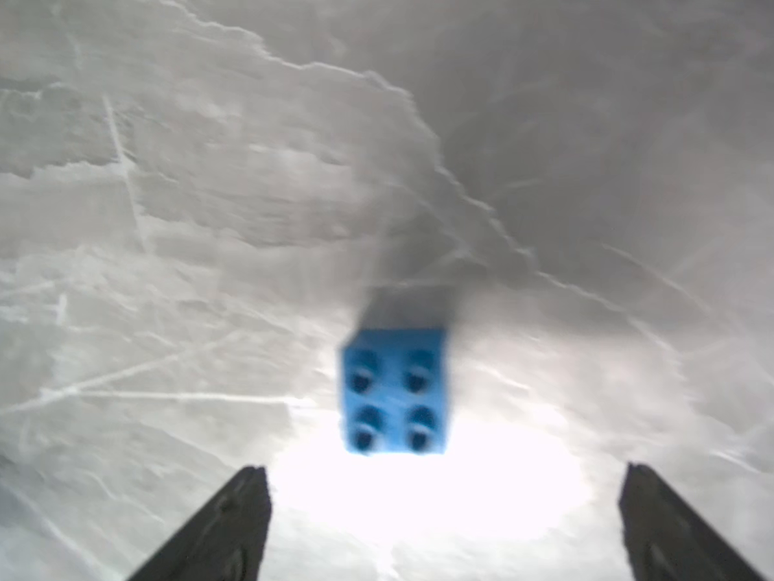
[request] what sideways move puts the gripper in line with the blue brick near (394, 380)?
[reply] The side offset from the fingertips to the blue brick near (394, 380) works out to 0.5 inches to the left.
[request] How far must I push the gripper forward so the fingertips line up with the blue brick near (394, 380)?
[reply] The remaining forward travel before the fingers are even with the blue brick near (394, 380) is 1.3 inches.
